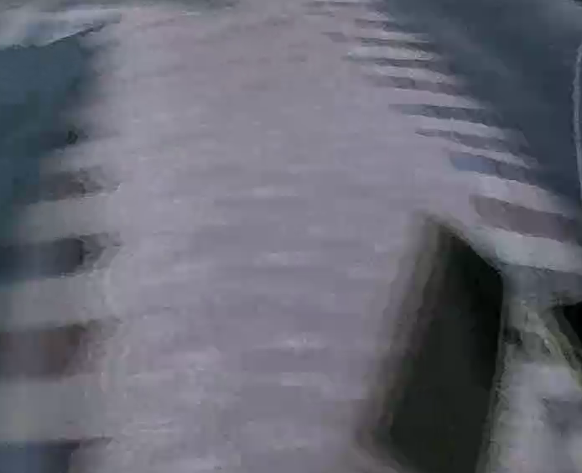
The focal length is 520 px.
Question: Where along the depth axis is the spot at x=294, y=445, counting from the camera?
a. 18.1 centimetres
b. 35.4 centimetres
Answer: a

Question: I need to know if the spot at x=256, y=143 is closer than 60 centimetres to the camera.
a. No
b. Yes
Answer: b

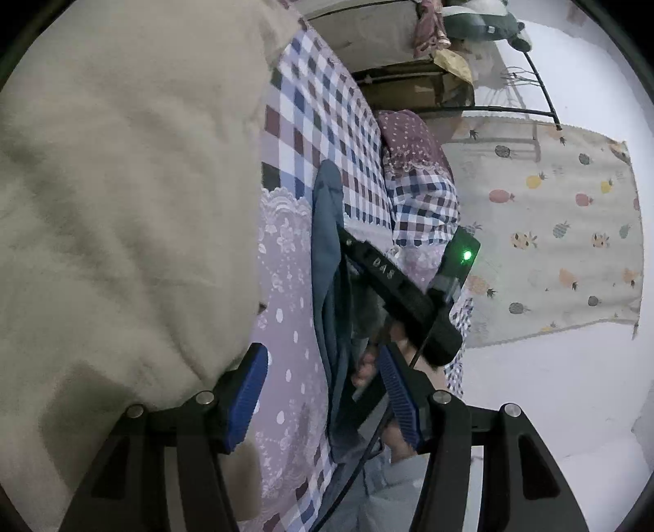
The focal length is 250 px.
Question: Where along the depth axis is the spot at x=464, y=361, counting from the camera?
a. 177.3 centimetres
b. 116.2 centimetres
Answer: b

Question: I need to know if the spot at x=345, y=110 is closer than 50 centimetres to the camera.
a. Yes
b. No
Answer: a

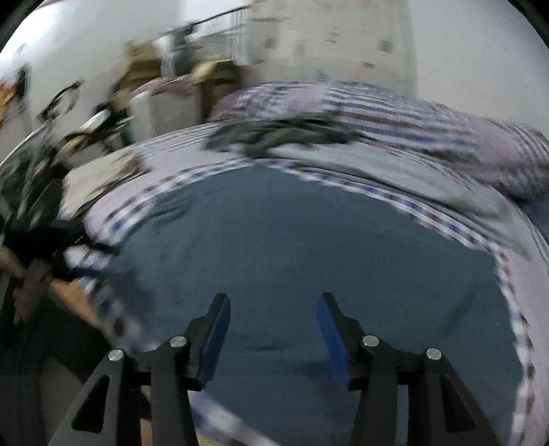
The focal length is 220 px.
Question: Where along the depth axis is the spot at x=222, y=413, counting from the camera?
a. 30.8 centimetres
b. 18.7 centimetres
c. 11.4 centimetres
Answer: c

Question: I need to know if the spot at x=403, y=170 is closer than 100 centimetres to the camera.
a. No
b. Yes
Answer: b

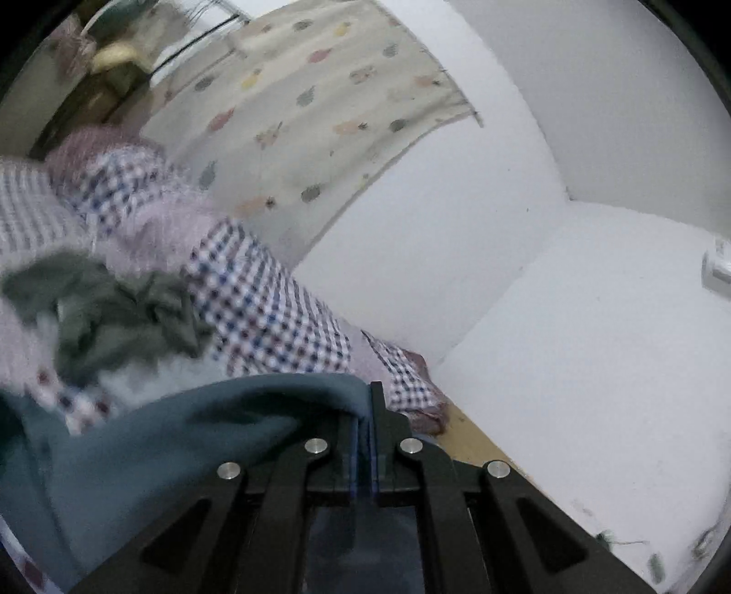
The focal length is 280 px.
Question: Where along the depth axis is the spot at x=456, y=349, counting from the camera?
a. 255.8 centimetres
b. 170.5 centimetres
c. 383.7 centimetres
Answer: b

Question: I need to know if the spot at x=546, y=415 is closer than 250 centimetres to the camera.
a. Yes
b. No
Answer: a

